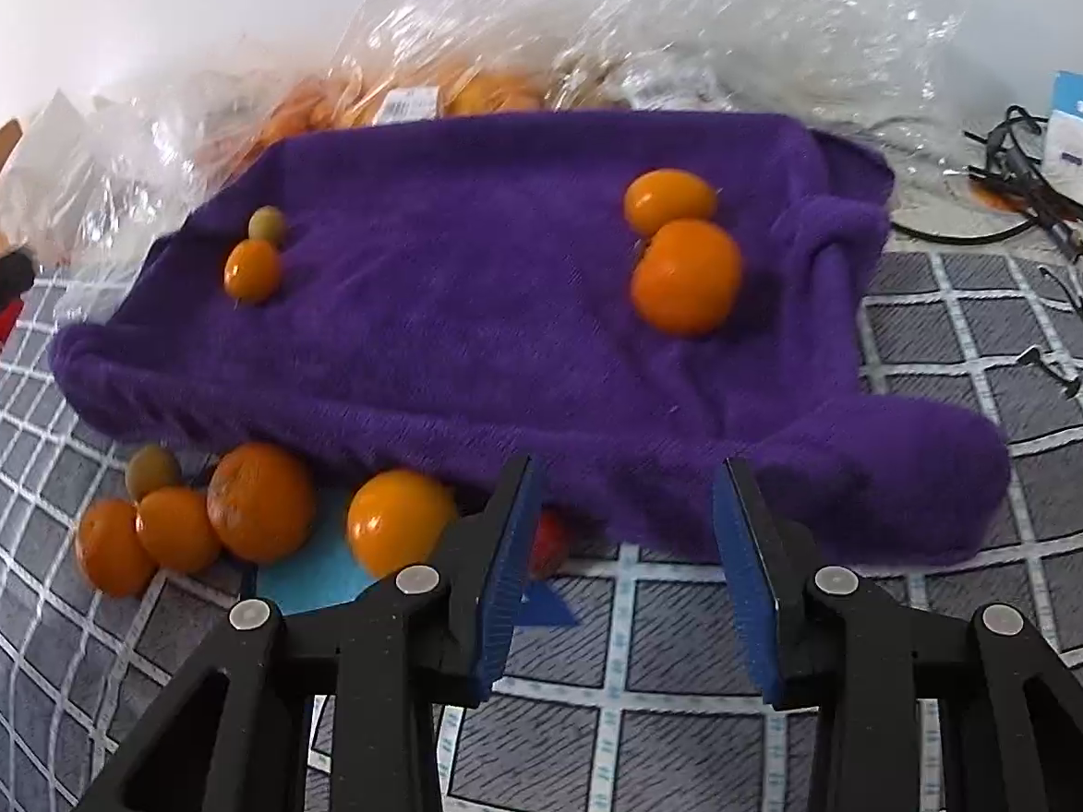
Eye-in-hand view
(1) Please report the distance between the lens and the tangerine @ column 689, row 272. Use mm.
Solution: 190 mm
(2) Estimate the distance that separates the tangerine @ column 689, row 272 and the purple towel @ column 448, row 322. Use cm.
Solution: 10.2 cm
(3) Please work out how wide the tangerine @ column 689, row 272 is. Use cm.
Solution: 3.5 cm
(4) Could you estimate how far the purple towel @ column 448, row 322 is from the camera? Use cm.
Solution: 22.5 cm
